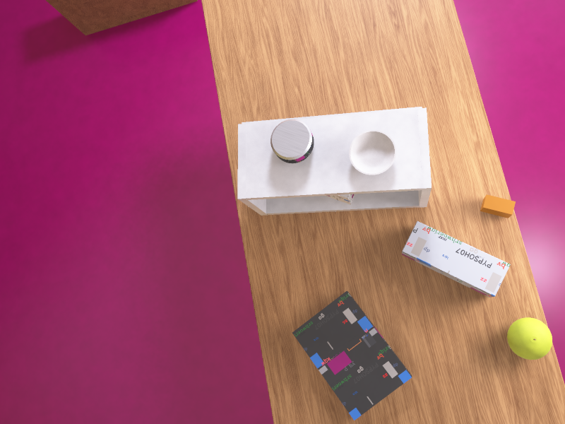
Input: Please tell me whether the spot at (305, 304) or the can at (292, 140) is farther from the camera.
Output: spot at (305, 304)
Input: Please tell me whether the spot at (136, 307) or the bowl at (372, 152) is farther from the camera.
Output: spot at (136, 307)
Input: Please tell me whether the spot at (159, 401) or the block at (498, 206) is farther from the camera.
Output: spot at (159, 401)
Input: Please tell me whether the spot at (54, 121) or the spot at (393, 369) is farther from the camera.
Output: spot at (54, 121)
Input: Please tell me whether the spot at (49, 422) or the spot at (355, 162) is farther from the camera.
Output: spot at (49, 422)
